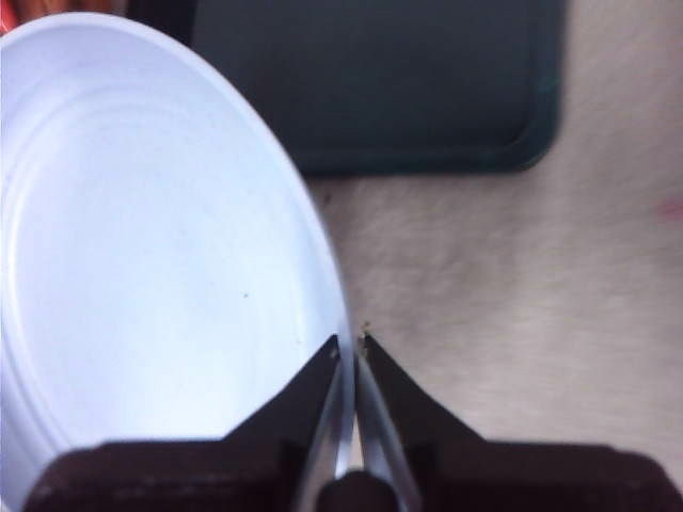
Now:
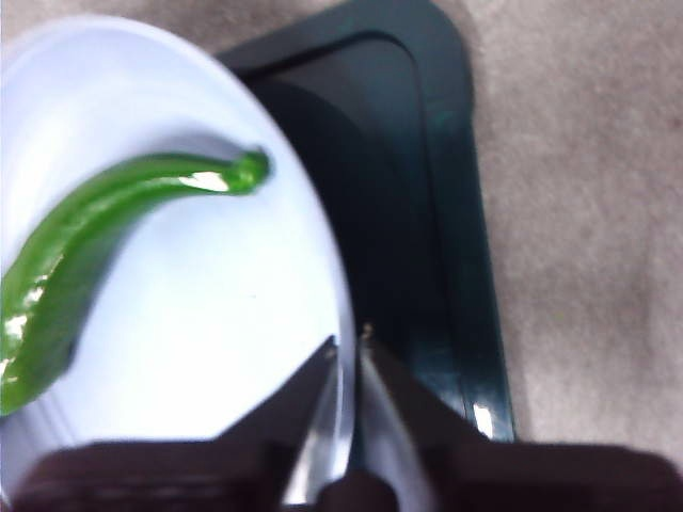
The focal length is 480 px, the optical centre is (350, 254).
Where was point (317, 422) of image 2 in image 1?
on the gripper
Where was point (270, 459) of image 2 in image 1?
on the gripper
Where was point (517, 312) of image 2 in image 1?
[573, 28]
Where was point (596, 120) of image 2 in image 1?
out of view
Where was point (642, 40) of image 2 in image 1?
out of view
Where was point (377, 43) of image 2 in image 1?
out of view
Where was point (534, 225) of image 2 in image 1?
out of view
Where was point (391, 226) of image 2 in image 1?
out of view
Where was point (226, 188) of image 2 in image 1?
out of view
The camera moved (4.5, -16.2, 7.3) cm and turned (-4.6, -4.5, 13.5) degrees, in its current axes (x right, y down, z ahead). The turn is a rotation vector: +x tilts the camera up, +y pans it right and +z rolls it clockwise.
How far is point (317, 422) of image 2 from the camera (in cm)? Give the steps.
In image 1: it moves with the camera, so can't triangulate
Estimated depth ≈ 9.2 cm
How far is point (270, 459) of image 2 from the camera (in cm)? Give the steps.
In image 1: it moves with the camera, so can't triangulate
Estimated depth ≈ 6.0 cm
